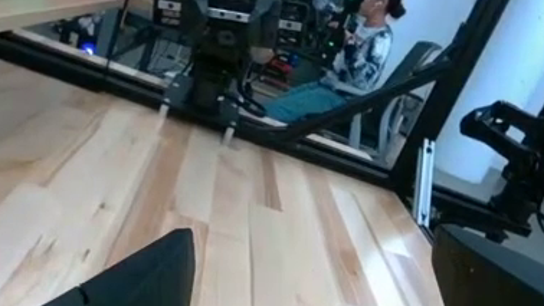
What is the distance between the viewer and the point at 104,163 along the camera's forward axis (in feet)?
1.693

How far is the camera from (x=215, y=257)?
428 millimetres

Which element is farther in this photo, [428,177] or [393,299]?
[428,177]

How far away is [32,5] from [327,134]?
22.85 inches

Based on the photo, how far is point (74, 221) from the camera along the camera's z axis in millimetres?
398

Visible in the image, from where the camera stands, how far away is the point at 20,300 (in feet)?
0.978

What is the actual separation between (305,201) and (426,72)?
1.032ft

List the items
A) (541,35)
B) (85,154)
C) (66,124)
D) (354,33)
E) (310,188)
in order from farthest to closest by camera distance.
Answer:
(541,35) → (354,33) → (310,188) → (66,124) → (85,154)

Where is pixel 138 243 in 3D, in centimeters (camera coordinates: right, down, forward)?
(-11.7, 7.9, 40.5)

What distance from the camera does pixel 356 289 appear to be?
1.553 feet

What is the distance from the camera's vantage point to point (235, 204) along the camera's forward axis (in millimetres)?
545

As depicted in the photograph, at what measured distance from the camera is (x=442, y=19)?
4.731 meters

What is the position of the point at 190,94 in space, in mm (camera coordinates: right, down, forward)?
(-132, -95, 758)

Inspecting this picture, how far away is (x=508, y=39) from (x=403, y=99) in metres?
4.165

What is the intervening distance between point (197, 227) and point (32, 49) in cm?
45.8

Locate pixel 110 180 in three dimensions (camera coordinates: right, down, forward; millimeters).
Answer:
(-170, 29, 487)

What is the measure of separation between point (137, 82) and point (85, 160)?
301mm

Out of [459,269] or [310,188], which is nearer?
[459,269]

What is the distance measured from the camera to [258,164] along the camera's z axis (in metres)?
0.698

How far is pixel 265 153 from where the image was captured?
0.760 metres

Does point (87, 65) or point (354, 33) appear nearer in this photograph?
point (87, 65)

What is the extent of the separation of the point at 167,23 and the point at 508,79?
4500 millimetres

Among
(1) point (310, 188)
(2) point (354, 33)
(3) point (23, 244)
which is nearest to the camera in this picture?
(3) point (23, 244)
